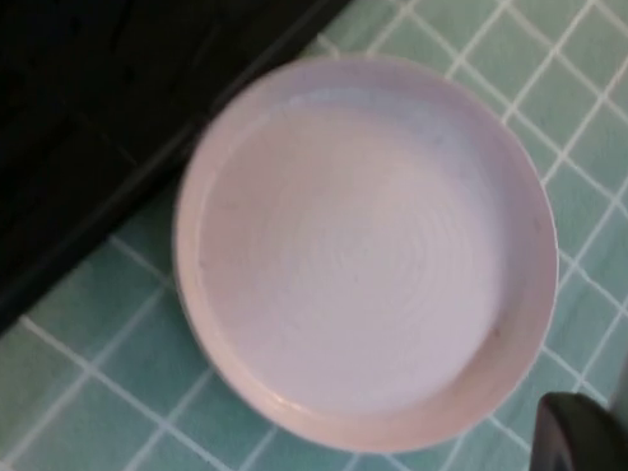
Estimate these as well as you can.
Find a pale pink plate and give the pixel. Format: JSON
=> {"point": [350, 248]}
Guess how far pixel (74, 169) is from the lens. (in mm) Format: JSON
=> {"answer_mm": 320}
